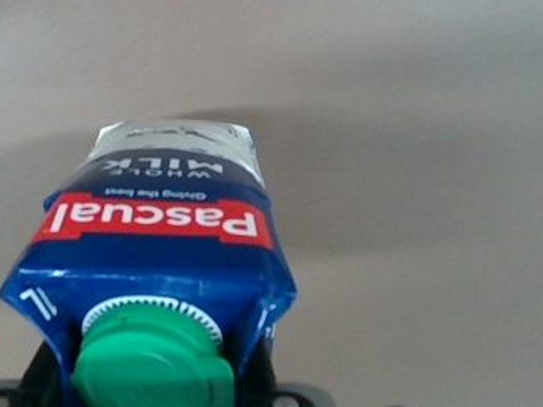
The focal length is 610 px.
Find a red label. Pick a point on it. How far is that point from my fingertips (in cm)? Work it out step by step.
Where the fingertips would meet: at (156, 378), depth: about 16.4 cm
Red label: at (229, 220), depth: about 14.9 cm
Ahead = object depth - fingertip depth = 14.9 - 16.4 = -1.5 cm
Right of the fingertips: about 1.9 cm
Down from the fingertips: about -4.5 cm
Straight-line distance = sqrt(ahead^2 + right^2 + down^2) = sqrt((-1.5)^2 + 1.9^2 + (-4.5)^2) = 5.1 cm
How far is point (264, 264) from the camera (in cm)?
13.4
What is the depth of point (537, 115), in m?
0.40
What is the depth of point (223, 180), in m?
0.17
